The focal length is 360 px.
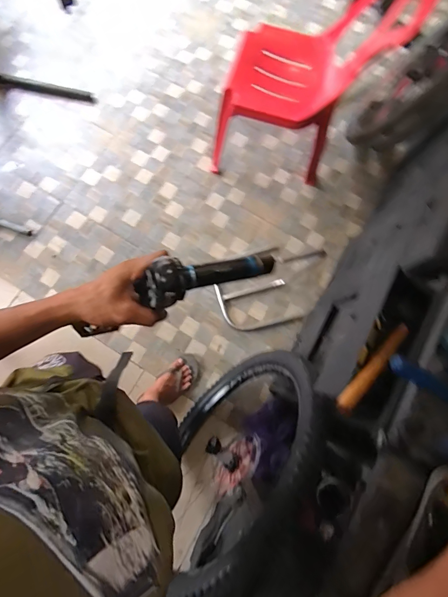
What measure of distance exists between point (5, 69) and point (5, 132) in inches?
13.98

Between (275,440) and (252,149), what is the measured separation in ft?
4.06

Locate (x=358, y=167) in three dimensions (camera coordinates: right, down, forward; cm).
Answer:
(62.5, -62.0, 166.5)

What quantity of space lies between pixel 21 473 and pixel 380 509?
508mm

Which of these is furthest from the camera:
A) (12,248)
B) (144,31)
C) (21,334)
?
(144,31)

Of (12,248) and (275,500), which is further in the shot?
(12,248)

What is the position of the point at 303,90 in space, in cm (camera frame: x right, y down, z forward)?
(28.5, -75.0, 124.2)

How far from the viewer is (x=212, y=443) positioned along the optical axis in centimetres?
102.7

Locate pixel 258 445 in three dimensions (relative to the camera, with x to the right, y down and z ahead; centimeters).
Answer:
(9.1, 40.2, 104.0)

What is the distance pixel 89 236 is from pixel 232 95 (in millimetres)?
808

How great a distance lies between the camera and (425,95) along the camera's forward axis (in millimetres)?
1274

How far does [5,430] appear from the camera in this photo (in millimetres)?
301

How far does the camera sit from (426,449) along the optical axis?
55.7cm

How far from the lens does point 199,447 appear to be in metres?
1.37

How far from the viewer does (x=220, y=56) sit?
1.67 m

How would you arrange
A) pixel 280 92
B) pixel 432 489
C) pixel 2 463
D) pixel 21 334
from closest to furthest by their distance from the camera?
pixel 2 463 < pixel 21 334 < pixel 432 489 < pixel 280 92

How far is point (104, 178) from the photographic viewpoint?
151.7cm

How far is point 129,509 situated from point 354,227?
5.108ft

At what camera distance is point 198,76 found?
5.585 feet

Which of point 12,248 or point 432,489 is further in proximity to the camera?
point 12,248

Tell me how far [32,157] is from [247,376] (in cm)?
131.5

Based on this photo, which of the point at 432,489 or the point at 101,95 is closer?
the point at 432,489

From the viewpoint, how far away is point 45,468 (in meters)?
0.28
